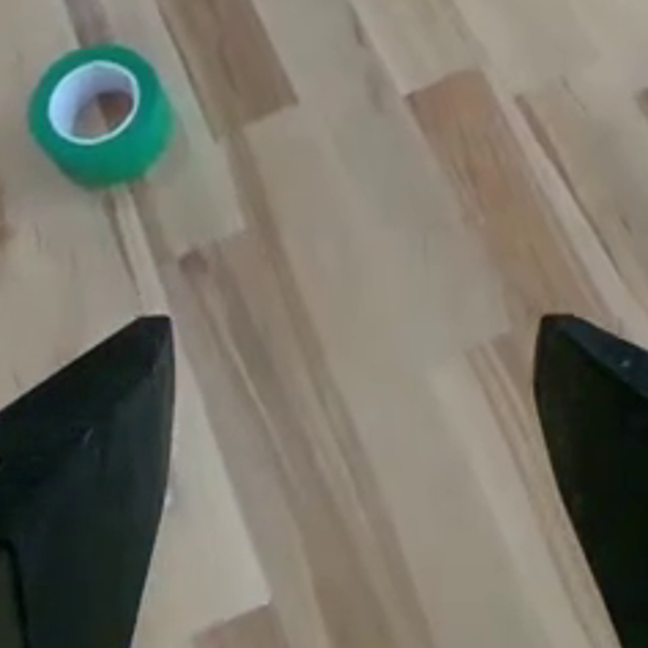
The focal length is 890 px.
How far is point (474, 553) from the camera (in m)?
0.329
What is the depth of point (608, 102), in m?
0.395
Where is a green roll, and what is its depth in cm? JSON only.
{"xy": [108, 159], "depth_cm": 39.8}
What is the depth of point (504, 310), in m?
0.364
